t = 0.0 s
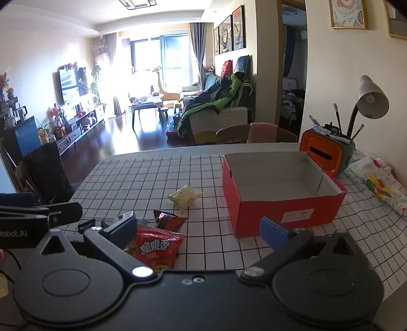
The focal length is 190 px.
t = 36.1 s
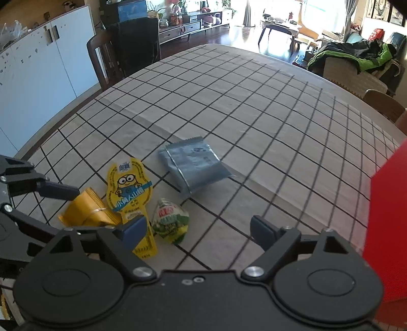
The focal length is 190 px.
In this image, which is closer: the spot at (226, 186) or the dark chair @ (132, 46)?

The spot at (226, 186).

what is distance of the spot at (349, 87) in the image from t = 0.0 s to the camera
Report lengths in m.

Approx. 0.73 m.

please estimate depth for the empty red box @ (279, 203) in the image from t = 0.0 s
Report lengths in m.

Approx. 0.34 m.

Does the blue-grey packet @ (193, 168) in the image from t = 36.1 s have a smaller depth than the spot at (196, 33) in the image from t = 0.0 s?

Yes.

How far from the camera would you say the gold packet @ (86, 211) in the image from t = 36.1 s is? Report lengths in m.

Approx. 0.16 m.

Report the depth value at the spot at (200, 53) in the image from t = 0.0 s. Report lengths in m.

Approx. 4.04 m.

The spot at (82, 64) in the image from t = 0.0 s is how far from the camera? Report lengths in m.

Approx. 3.12 m.

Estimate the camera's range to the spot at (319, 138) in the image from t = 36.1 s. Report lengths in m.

Approx. 0.26 m.

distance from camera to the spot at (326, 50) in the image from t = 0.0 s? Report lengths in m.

Approx. 0.81 m.

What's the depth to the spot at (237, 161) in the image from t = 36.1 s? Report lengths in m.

Approx. 0.23 m.

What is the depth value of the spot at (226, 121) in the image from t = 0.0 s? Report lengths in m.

Approx. 2.10 m.

